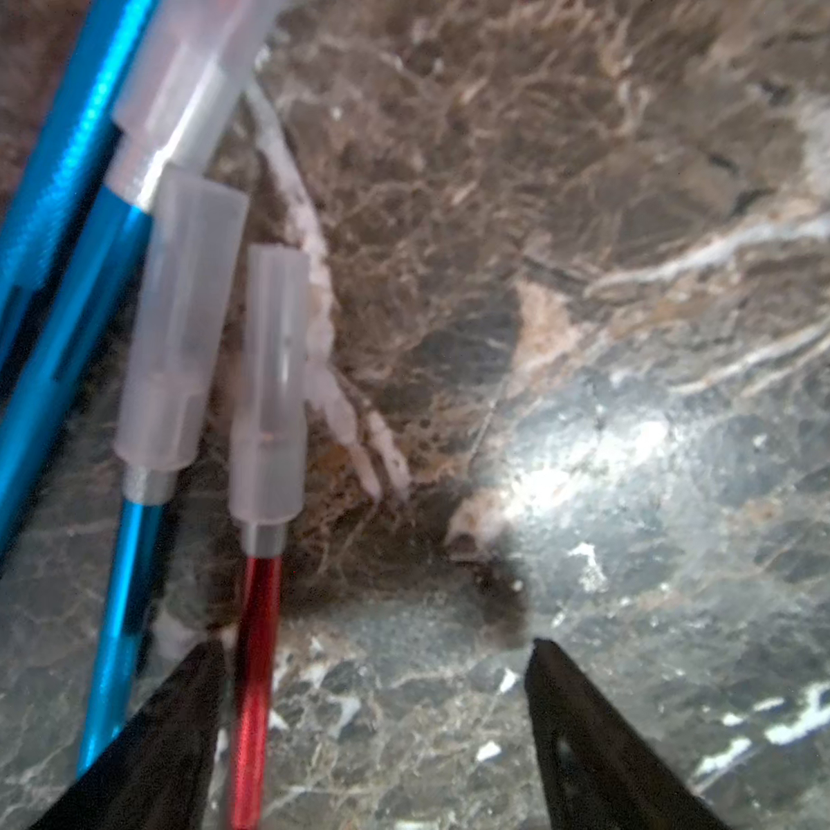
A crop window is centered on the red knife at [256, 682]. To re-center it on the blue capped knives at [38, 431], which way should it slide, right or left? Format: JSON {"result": "left"}
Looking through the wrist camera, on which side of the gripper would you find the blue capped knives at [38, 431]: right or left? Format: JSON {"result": "left"}
